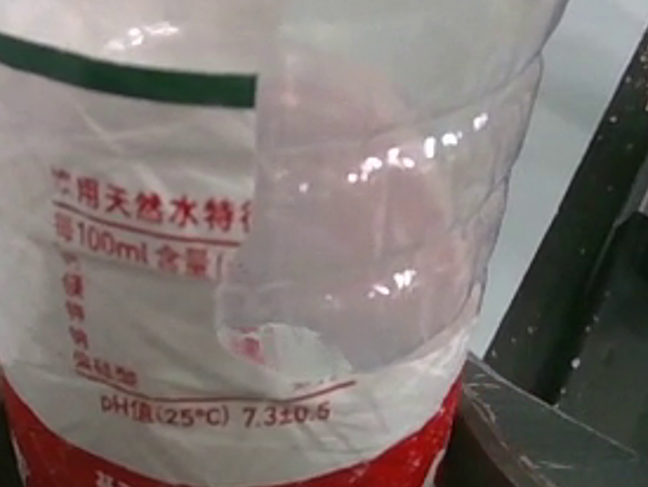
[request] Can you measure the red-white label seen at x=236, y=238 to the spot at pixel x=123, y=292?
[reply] 0.011 m
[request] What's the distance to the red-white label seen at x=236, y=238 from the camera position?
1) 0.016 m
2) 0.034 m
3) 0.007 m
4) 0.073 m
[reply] 4)
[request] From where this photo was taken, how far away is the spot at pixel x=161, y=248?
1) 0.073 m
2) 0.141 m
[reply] 1)
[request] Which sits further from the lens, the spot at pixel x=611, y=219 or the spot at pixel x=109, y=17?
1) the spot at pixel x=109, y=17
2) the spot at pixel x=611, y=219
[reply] 2)
